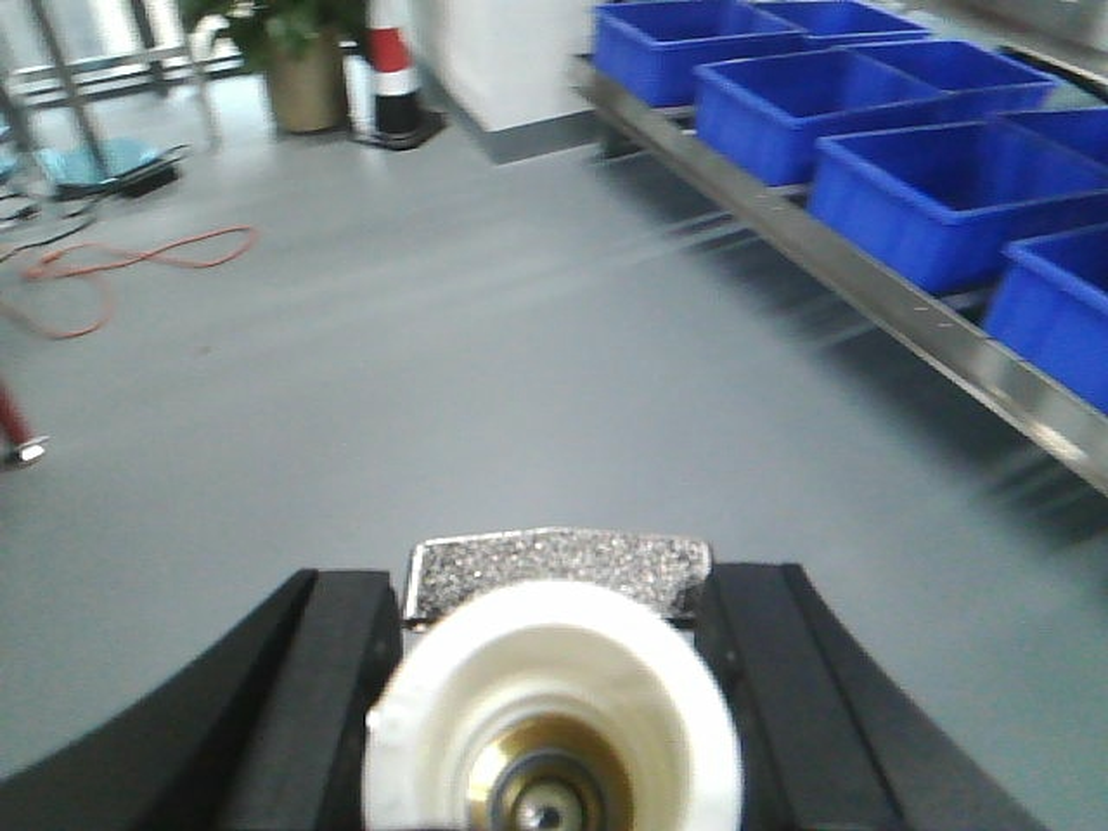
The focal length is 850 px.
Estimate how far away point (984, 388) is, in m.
1.37
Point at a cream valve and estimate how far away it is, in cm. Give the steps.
Location: (521, 665)
Opposite edges: (374, 705), (727, 705)
Size in pixels = 727 - 374 = 353 px
Actual size: about 4.6 cm
Distance = focal length * actual size / size in pixels = 850 * 4.6 / 353 = 11.1 cm
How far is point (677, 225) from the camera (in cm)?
229.8
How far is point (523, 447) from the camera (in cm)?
172.0
